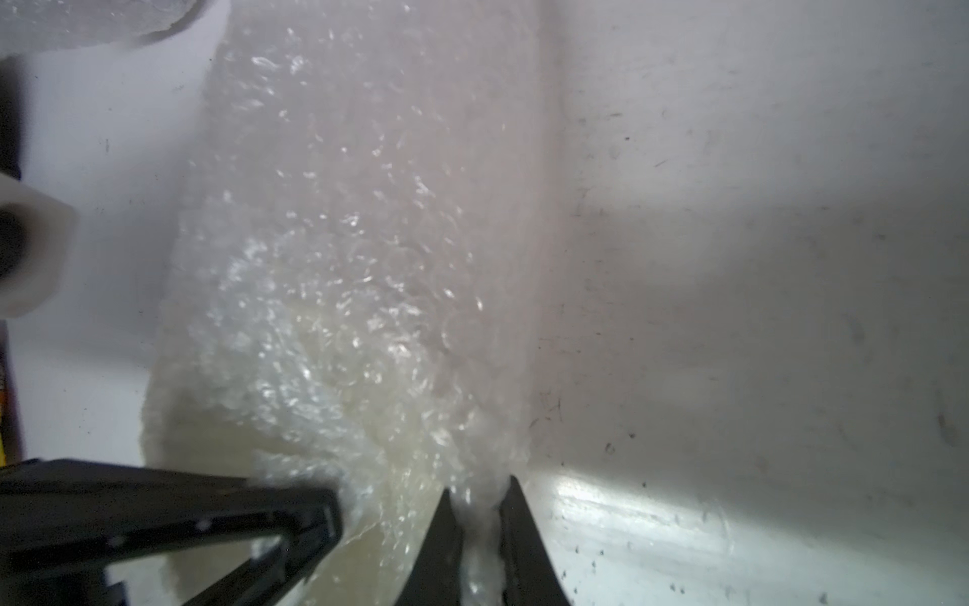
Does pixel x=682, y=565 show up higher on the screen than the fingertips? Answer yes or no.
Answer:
No.
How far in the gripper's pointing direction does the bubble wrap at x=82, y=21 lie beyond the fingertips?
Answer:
15.2 centimetres.
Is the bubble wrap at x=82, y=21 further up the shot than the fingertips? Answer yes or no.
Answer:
Yes.
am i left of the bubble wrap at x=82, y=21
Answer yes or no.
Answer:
No.
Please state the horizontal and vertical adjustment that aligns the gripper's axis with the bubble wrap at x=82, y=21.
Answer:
20.8 centimetres left and 13.0 centimetres up.
